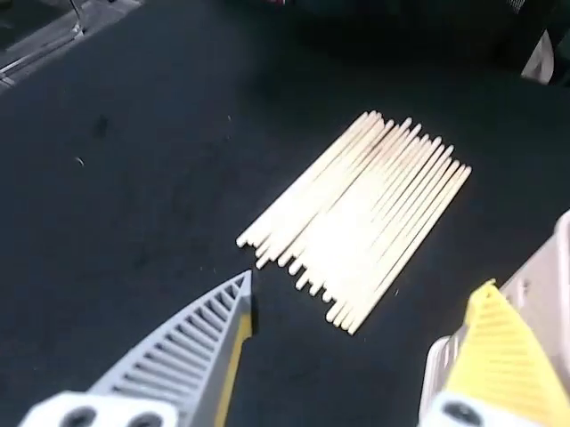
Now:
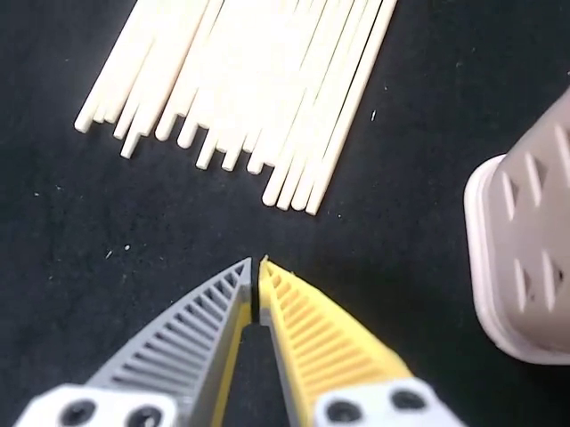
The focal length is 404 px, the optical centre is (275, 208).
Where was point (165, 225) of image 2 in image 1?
[269, 313]
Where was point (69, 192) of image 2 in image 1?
[222, 276]
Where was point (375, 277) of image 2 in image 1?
[375, 381]
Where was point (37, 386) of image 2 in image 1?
hidden
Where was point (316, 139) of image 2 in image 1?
[363, 294]
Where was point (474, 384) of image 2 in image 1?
out of view
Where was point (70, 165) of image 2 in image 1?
[227, 262]
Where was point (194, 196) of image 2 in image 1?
[289, 302]
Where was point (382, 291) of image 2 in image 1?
[377, 389]
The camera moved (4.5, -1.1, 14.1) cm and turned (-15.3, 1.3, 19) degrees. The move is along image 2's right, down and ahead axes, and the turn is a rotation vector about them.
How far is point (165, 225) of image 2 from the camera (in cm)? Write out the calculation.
Same point in image 1: (269, 313)
Lens distortion: small
Corrected for the turn = (269, 313) rotated by (15.3, -1.3, -19) degrees = (276, 203)
Disparity in x = 276 - 165 = 111 px
Pixels from centre = 276 - 275 = 1 px
Depth = (focal length * move right - pixels from centre * move ahead) / disparity = (404 * 4.5 - 1 * 14.1) / 111 = (1818 - 14.1) / 111 = 1803.9 / 111 = 16.3 cm
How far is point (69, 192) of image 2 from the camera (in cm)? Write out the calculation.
Same point in image 1: (222, 276)
Lens distortion: small
Corrected for the turn = (222, 276) rotated by (15.3, -1.3, -19) degrees = (221, 184)
Disparity in x = 221 - 69 = 152 px
Pixels from centre = 221 - 275 = -54 px
Depth = (focal length * move right - pixels from centre * move ahead) / disparity = (404 * 4.5 - (-54) * 14.1) / 152 = (1818 - (-761.4)) / 152 = 2579.4 / 152 = 17.0 cm
